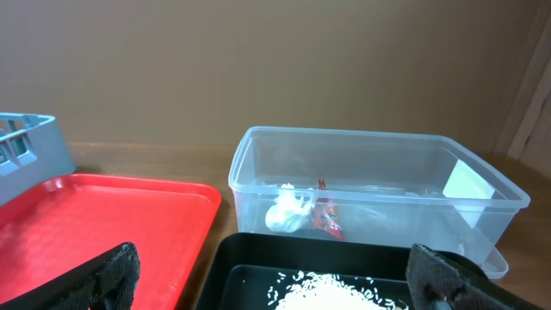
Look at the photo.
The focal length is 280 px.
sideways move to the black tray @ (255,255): Left 21 mm.
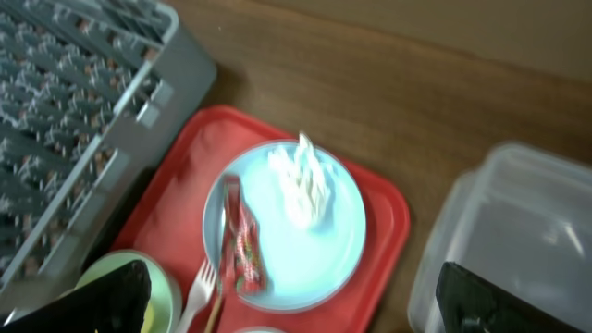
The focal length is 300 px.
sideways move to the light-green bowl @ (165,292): Left 134 mm.
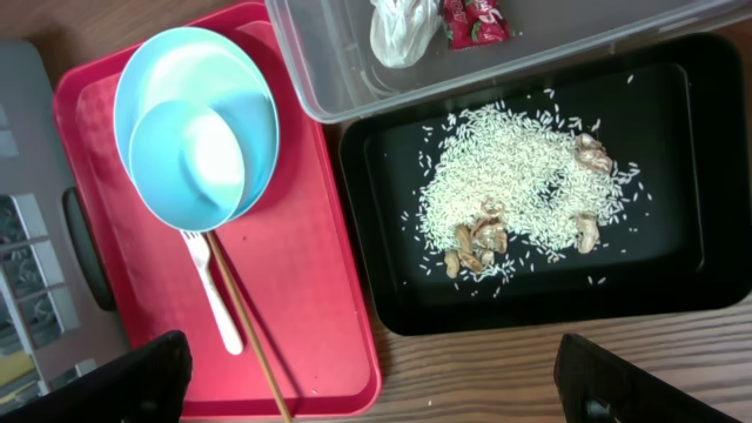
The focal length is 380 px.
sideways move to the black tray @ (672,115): Right 220 mm.
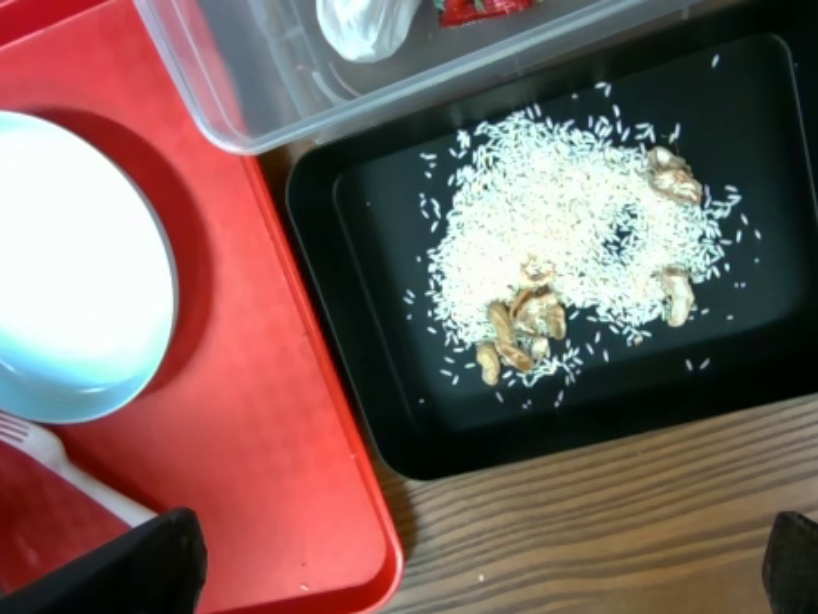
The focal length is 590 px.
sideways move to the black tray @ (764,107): Right 140 mm.
